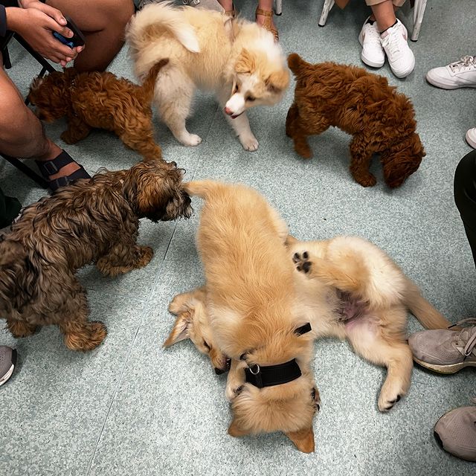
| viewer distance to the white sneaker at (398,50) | 169 centimeters. |
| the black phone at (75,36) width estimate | 6 centimeters. |
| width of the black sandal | 12 centimeters. |
